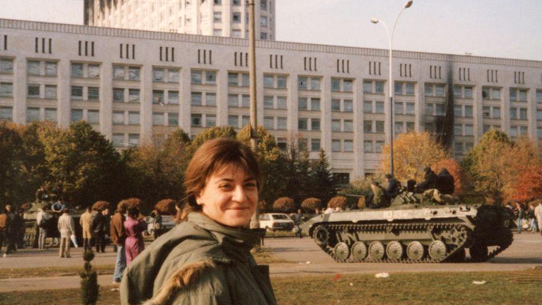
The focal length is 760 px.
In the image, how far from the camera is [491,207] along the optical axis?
21484mm

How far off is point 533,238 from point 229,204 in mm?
36270

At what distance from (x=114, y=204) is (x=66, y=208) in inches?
1854

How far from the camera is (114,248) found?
31516 mm

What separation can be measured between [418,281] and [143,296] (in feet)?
42.2

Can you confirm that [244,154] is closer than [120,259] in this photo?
Yes

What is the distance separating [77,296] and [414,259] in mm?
10998

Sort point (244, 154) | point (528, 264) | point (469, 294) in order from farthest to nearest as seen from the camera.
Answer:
point (528, 264)
point (469, 294)
point (244, 154)

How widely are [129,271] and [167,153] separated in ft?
248

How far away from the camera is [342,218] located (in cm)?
2316

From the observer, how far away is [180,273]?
2.66 metres

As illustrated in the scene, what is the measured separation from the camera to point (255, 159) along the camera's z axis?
3242 millimetres

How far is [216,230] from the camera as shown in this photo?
9.83 ft

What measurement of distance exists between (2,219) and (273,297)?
25.5 m

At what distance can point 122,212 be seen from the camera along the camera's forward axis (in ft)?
56.8

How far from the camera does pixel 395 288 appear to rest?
14.1 metres

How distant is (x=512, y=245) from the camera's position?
30.3 meters

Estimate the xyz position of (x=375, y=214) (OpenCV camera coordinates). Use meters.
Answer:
(3.05, 1.82, 22.16)

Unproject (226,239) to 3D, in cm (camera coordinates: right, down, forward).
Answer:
(-17, 34, 295)

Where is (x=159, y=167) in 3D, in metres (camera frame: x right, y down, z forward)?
(-11.24, 1.49, 76.19)

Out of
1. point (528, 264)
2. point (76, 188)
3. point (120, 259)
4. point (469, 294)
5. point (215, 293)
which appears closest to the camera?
point (215, 293)

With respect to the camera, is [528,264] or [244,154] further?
[528,264]

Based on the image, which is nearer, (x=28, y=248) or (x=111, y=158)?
(x=28, y=248)
